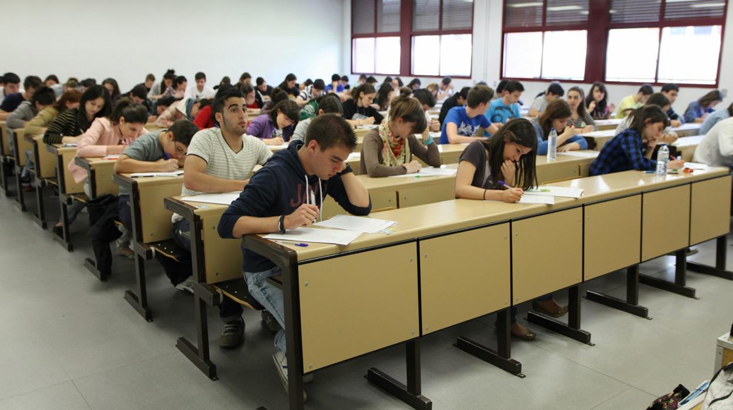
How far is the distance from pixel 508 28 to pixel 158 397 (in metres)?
11.9

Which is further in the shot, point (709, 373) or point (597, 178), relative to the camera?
point (597, 178)

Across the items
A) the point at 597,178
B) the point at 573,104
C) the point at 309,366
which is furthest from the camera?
the point at 573,104

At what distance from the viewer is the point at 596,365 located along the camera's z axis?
2740mm

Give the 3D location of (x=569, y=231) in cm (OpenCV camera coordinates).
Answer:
(99, 13, 291)

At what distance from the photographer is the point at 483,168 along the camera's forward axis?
307 centimetres

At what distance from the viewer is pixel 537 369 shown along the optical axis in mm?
2709

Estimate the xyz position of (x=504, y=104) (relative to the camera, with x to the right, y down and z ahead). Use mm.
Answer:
(1472, -1077, 6391)

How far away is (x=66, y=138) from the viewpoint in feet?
14.8

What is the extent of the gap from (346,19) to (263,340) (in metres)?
15.0

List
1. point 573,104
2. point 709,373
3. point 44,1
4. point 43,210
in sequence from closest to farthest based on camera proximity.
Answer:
point 709,373
point 43,210
point 573,104
point 44,1

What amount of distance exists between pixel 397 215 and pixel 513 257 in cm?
56

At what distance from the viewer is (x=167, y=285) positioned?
3.79 m

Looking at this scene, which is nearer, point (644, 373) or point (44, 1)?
point (644, 373)

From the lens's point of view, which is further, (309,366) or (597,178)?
(597,178)

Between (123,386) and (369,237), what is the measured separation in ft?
4.20

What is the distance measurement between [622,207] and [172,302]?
2588 mm

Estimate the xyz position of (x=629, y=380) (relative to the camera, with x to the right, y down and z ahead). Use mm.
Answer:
(1138, 760, 2584)

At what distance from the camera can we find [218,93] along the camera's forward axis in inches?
123

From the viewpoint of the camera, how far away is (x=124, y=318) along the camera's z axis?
3.28 meters

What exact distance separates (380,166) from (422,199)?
0.32m

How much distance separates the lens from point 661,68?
10.5 metres

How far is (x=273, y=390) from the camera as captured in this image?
251 centimetres
